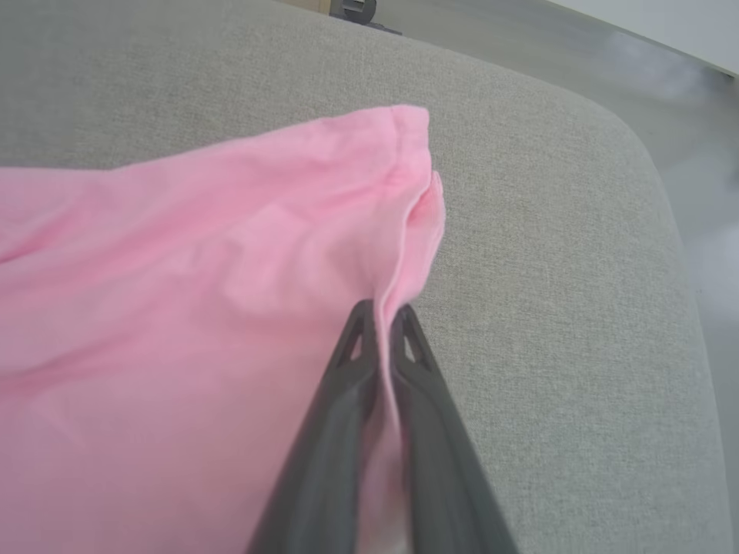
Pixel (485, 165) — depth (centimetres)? 24.2 cm
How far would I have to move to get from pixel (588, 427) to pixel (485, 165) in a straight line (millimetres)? 161 mm
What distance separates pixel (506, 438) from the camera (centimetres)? 18.3 cm
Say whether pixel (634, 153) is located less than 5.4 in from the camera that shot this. nope
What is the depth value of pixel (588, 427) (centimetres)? 19.8 cm
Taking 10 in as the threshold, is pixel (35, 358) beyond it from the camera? nope
